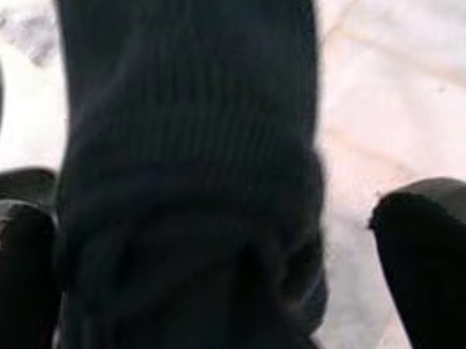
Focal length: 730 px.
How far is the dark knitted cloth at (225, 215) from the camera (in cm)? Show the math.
Real size: about 3.5 cm
Edge pixels: (59, 237), (322, 203)
Size in pixels = sqrt((322 - 59)^2 + (237 - 203)^2) = 265 px
Depth = focal length * real size / size in pixels = 730 * 3.5 / 265 = 9.6 cm
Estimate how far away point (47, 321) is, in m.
0.088
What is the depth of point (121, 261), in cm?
8.5
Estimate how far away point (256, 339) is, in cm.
8.3
